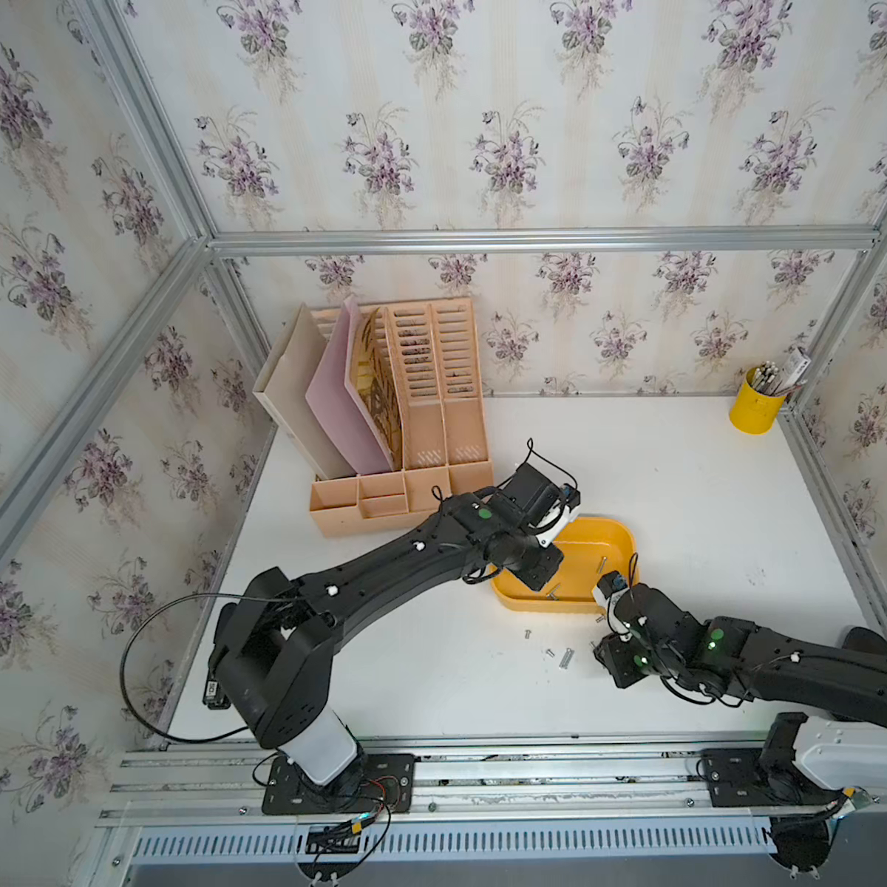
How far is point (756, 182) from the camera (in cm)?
92.4
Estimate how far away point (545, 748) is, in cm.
78.2
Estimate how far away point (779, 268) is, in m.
1.048
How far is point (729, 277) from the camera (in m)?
1.068
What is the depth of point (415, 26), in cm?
75.6
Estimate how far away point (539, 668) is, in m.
0.854
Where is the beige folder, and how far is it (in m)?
(285, 383), 0.848 m
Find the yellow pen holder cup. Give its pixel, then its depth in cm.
(754, 410), 111.5 cm
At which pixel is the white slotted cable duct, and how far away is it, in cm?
(144, 851), 70.1 cm
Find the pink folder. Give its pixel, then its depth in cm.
(363, 452), 97.4 cm
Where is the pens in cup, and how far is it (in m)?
(781, 381), 1.093 m
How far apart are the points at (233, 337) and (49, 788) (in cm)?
76.7
